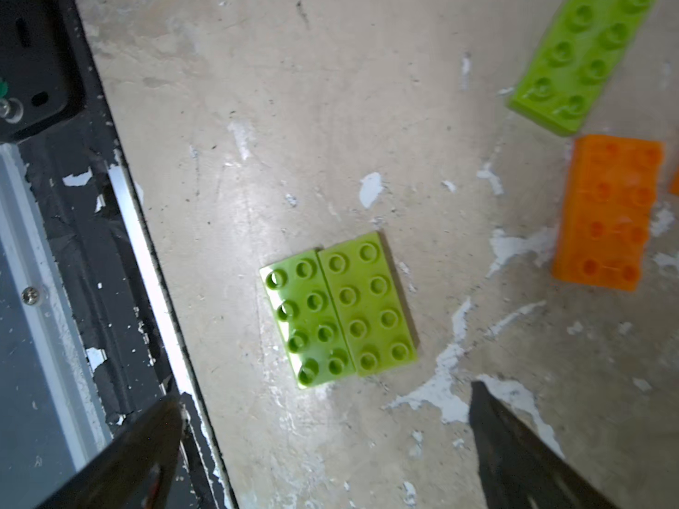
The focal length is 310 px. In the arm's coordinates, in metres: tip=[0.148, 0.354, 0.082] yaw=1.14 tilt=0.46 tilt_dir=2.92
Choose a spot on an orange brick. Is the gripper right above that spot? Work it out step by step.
Orange brick: at (613, 172)
Where the gripper would land: (338, 338)
Offset right in the image ≈ 0.124 m
Offset up in the image ≈ 0.077 m
Image right, in the arm's axes = (cos(yaw), sin(yaw)) = (cos(1.14), sin(1.14)) = (0.418, 0.909)
Image up, in the arm's axes = (-sin(yaw), cos(yaw)) = (-0.909, 0.418)
Move = offset right * image right + offset up * image up = 0.124 * (0.418, 0.909) + 0.077 * (-0.909, 0.418) = (-0.018, 0.145) m
Target = tip + move = (0.148, 0.354) + (-0.018, 0.145) = (0.130, 0.499) m
Distance to move = sqrt((-0.018)^2 + 0.145^2) = 0.146 m
Lined up (within 0.02 m)? 0.146 >= 0.02, so no
